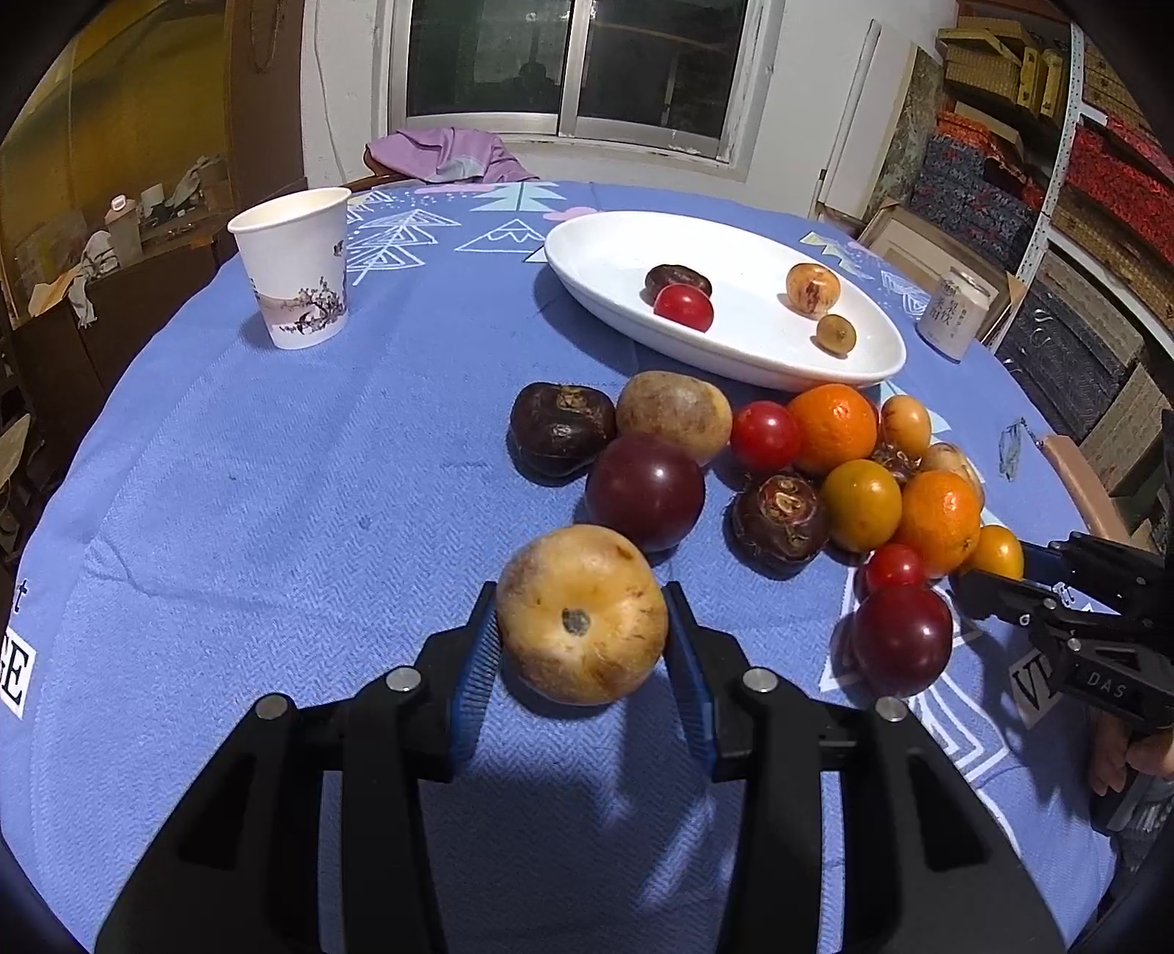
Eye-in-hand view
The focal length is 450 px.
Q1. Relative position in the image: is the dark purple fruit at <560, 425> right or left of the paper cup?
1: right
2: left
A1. 1

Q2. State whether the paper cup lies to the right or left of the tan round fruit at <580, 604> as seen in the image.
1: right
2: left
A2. 2

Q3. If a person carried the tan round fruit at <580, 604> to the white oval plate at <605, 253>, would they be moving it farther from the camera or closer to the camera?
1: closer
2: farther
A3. 2

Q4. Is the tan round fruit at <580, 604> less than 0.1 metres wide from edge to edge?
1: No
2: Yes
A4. 2

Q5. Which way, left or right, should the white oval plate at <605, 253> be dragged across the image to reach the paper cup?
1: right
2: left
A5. 2

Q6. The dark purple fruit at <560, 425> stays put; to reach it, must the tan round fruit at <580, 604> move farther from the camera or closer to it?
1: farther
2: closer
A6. 1

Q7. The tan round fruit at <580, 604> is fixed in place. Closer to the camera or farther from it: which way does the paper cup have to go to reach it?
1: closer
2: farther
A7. 1

